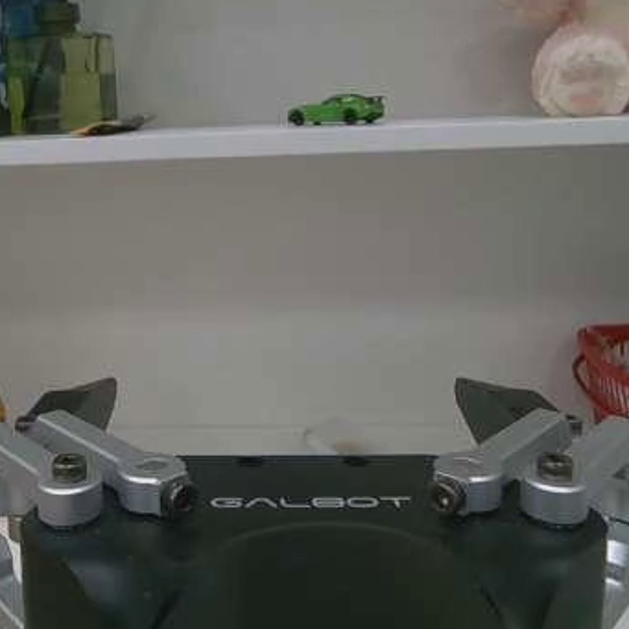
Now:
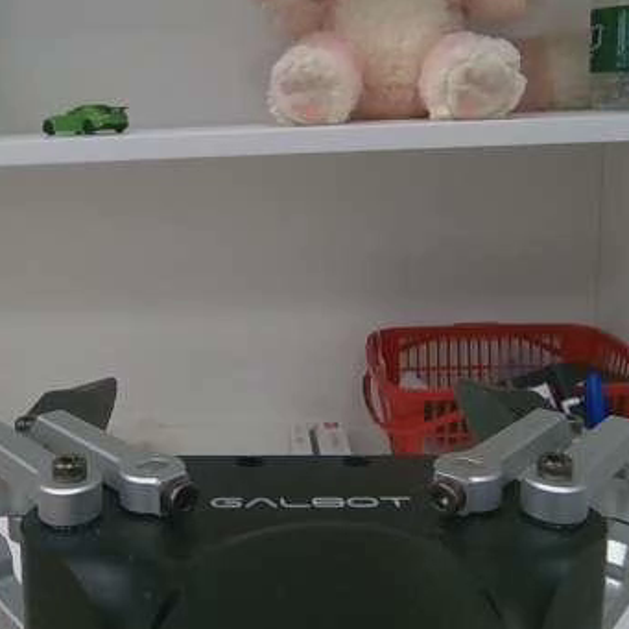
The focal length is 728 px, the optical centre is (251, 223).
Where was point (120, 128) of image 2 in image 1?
[372, 118]
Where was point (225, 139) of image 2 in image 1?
[521, 128]
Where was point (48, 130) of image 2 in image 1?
[296, 119]
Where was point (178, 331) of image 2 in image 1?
[370, 329]
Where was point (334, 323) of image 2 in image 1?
[533, 321]
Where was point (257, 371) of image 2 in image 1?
[450, 370]
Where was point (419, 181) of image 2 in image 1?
[628, 177]
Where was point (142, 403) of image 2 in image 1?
[329, 402]
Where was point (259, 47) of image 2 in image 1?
[469, 38]
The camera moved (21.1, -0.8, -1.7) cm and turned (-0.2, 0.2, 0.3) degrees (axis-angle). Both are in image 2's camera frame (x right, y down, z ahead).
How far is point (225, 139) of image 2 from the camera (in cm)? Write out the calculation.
In image 1: (521, 128)
Lens distortion: small
Corrected for the turn = (521, 128) rotated by (0.2, -0.2, -0.3) degrees = (518, 124)
Shift in x = 518 − 225 = 293 px
Pixels from centre = 518 − 251 = 267 px
Depth = (focal length × move right − pixels from centre × move ahead) ÷ shift = (728 × 21.1 − 267 × (-1.7)) ÷ 293 = (15360.8 − (-453.9)) ÷ 293 = 15814.7 ÷ 293 = 54.0 cm
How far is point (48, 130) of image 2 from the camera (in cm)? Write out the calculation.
In image 1: (296, 119)
Lens distortion: small
Corrected for the turn = (296, 119) rotated by (0.2, -0.2, -0.3) degrees = (293, 116)
Shift in x = 293 − 48 = 245 px
Pixels from centre = 293 − 251 = 42 px
Depth = (focal length × move right − pixels from centre × move ahead) ÷ shift = (728 × 21.1 − 42 × (-1.7)) ÷ 245 = (15360.8 − (-71.4)) ÷ 245 = 15432.2 ÷ 245 = 63.0 cm
